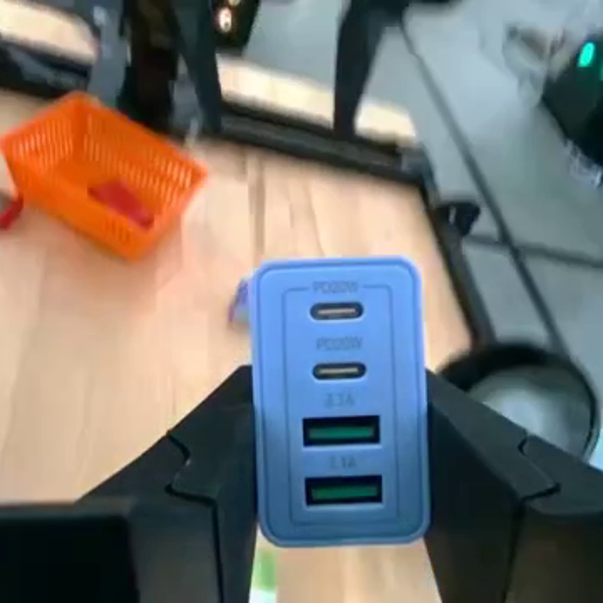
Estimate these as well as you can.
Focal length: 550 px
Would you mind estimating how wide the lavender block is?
about 28 mm

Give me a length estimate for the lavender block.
about 45 mm

